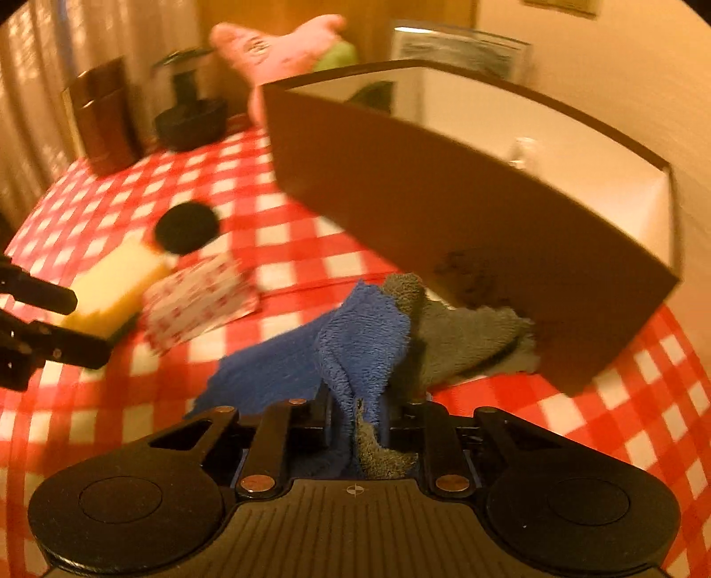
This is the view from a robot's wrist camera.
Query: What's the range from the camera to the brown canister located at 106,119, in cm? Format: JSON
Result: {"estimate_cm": 34.6}
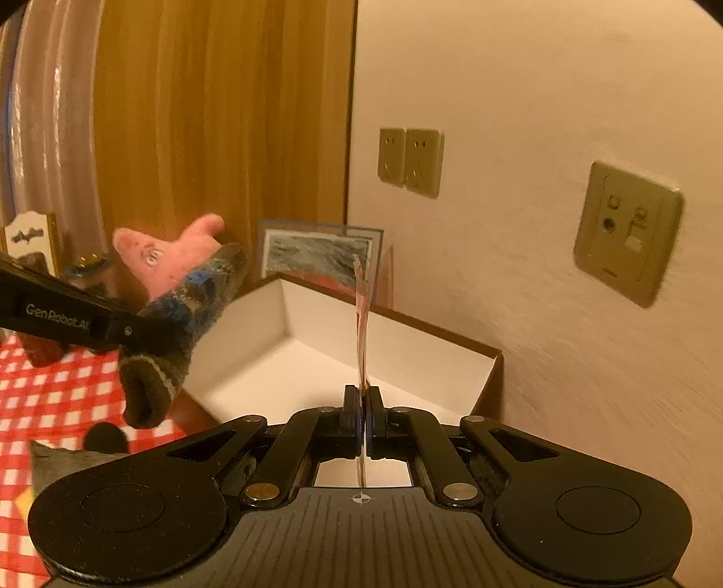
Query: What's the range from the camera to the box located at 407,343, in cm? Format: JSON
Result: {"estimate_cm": 41.3}
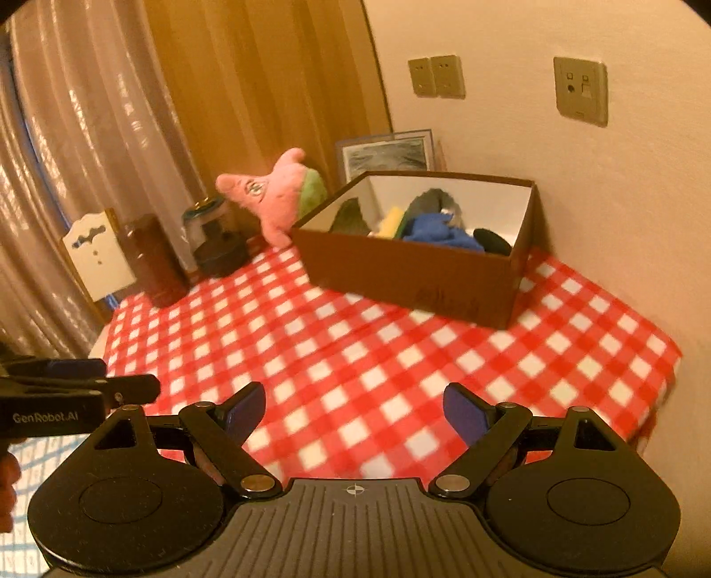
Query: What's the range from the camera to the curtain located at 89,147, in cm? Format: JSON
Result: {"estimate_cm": 100.7}
